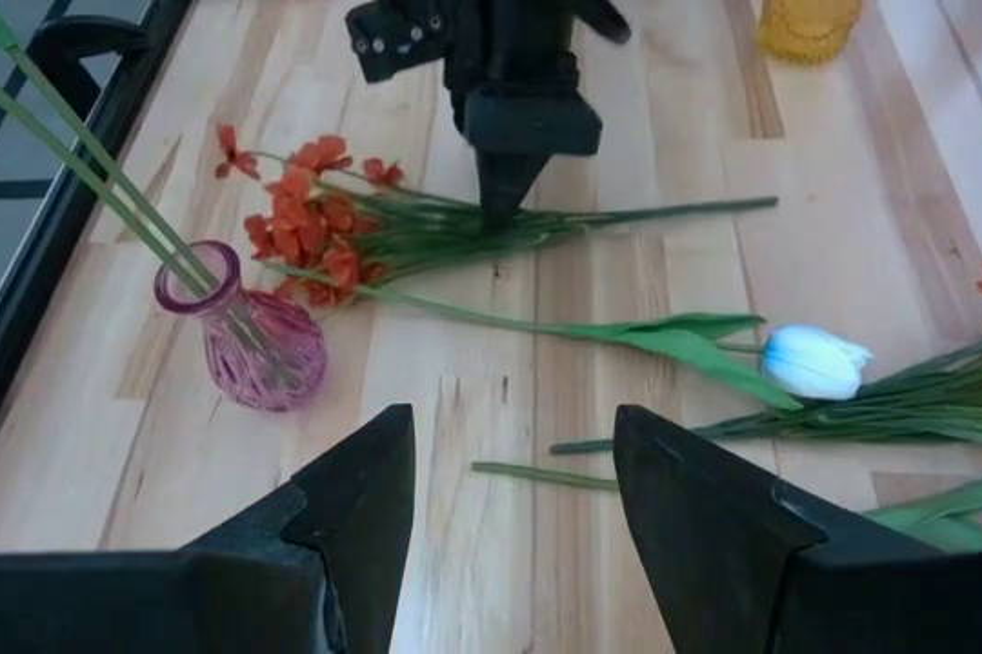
Input: Assuming x increases rightward, does the yellow vase seen at (804,28) have a smaller x-coordinate than the image's centre pixel?
Output: No
Input: If the pink vase seen at (266,375) tows the yellow vase seen at (804,28) behind it, which way is the pair heading in the image, right or left?
Output: Left
Input: If the next step is grabbing the pink vase seen at (266,375), which way, right or left in the camera image, should the gripper head?
Output: Left
Input: Tearing strips off a print of this image starting at its top, which of the pink vase seen at (266,375) or the yellow vase seen at (804,28) is torn away first?
Output: The yellow vase
